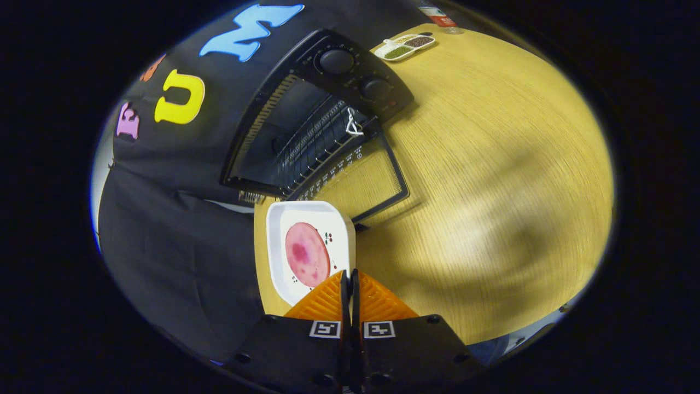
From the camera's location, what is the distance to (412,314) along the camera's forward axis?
7.4 cm

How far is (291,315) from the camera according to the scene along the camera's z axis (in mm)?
72

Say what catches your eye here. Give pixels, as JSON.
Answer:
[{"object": "wooden table", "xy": [481, 164]}, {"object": "red-labelled bottle", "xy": [439, 17]}, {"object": "toaster oven", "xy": [305, 117]}, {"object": "wire rack", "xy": [314, 145]}, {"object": "white string", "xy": [353, 122]}, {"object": "white square plate", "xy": [276, 246]}]

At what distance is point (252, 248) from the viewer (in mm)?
675
